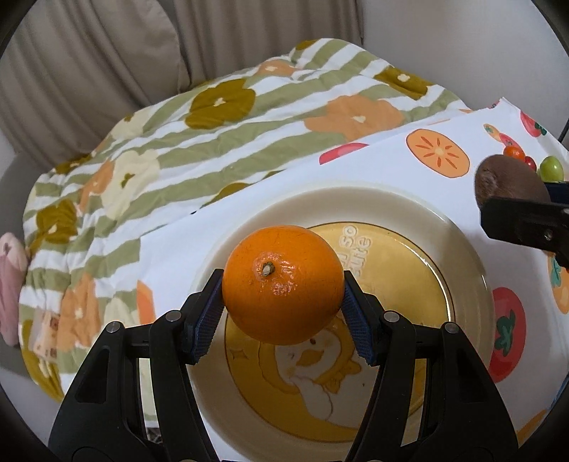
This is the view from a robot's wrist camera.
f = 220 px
The range from the camera to the spot at pixel <362, 101> is fifty-six centimetres.
The range from the camera to the spot at pixel <294, 201> is fifteen centimetres.
The vector from the spot at pixel <103, 134> to the spot at pixel <362, 101> has a length of one hundred twenty-five centimetres.
Seen from the camera, of the spot at pixel <192, 210> and the spot at pixel <186, 69> the further one is the spot at pixel <186, 69>.
